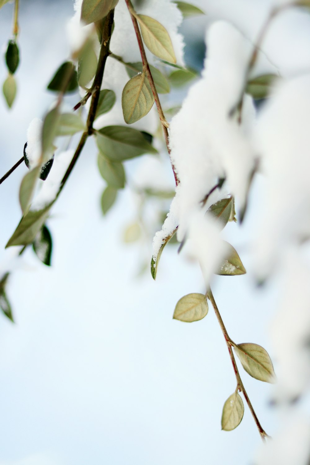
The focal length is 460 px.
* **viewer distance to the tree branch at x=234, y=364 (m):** 0.21
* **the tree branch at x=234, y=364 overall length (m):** 0.07
